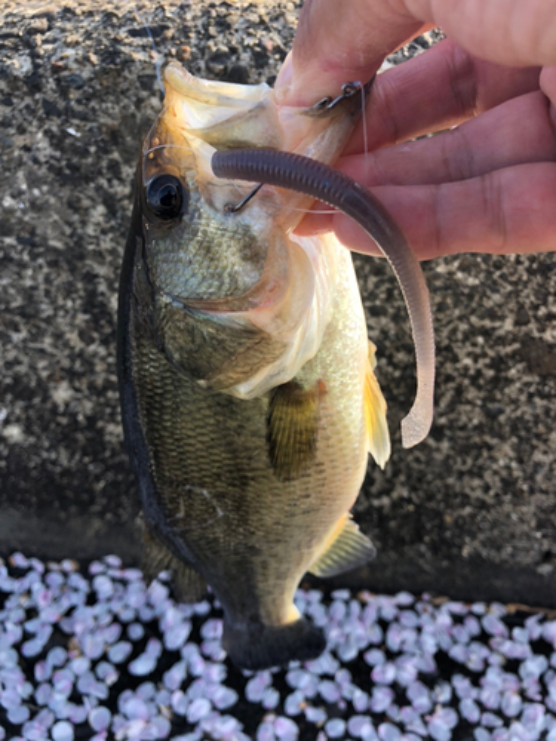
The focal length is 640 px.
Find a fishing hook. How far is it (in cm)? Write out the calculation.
Position in the image: (316, 107)
Opposite edges: (230, 212), (372, 77)
Span in the image = √((372 - 230)² + (212 - 77)²) = 196 px
Actual span ≈ 5.8 cm
Distance = focal length · actual span / span in the image = 640 · 5.8 / 196 = 18.9 cm
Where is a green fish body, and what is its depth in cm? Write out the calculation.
Position in the image: (243, 371)
Opposite edges: (221, 86), (270, 664)
Span in the image = √((270 - 221)² + (664 - 86)²) = 580 px
Actual span ≈ 21.0 cm
Distance = focal length · actual span / span in the image = 640 · 21.0 / 580 = 23.2 cm
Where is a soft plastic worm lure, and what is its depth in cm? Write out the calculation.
Position in the image: (375, 228)
Opposite edges: (283, 151), (432, 421)
Span in the image = √((432 - 283)² + (421 - 151)²) = 308 px
Actual span ≈ 7.9 cm
Distance = focal length · actual span / span in the image = 640 · 7.9 / 308 = 16.4 cm
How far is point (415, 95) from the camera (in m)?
0.24
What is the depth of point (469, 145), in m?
0.23
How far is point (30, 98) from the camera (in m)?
0.31
